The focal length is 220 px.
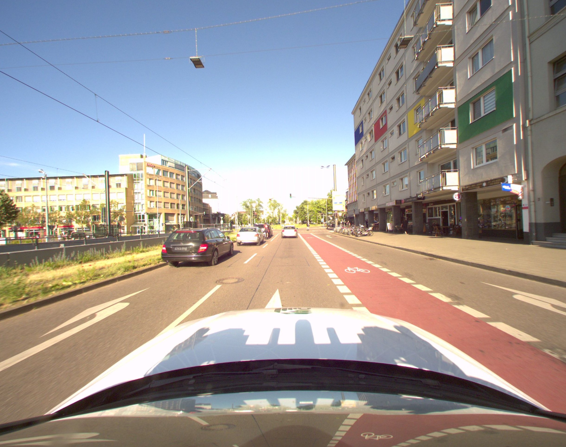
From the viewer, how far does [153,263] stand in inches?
335

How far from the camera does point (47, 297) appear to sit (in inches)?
189

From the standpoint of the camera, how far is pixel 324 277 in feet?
21.2

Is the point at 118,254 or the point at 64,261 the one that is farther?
the point at 118,254

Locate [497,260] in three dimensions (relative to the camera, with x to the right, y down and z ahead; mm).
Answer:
(7376, 1262, 7482)

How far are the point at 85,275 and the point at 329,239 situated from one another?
58.8 ft

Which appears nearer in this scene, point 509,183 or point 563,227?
point 563,227

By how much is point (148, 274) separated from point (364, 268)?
280 inches

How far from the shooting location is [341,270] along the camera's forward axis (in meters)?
7.29

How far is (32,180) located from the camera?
251 ft

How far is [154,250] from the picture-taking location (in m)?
14.2

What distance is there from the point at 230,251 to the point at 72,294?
6417 mm

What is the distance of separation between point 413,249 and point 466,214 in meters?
6.48

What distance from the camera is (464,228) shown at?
579 inches

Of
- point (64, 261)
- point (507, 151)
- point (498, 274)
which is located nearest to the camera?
point (498, 274)

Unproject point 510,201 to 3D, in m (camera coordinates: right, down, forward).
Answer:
(14.56, -1.35, 13.87)

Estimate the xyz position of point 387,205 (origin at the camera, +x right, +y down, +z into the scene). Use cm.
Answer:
(1264, -209, 2676)

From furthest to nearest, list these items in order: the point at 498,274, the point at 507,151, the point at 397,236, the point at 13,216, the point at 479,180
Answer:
the point at 13,216 > the point at 397,236 > the point at 479,180 > the point at 507,151 > the point at 498,274

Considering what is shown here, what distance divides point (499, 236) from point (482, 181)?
4.84 metres

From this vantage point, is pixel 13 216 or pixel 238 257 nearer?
pixel 238 257

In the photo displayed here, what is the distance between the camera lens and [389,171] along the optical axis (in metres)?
25.7

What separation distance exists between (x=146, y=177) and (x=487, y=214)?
79.5 meters

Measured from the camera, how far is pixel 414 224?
21142 millimetres
